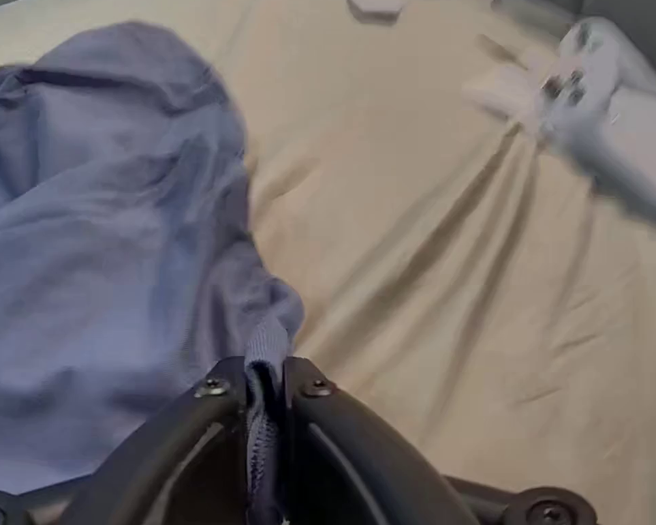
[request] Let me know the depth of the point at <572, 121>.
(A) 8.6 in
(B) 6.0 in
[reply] (A) 8.6 in
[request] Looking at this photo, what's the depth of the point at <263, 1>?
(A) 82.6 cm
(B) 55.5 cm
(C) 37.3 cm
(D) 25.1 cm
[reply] (C) 37.3 cm
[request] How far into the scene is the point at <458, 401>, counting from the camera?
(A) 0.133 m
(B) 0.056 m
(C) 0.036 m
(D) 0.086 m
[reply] (A) 0.133 m
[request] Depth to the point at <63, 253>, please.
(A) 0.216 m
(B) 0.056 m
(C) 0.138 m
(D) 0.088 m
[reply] (C) 0.138 m
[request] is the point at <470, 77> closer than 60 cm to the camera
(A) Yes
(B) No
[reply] (A) Yes
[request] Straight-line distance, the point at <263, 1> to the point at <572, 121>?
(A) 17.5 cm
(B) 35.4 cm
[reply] (B) 35.4 cm
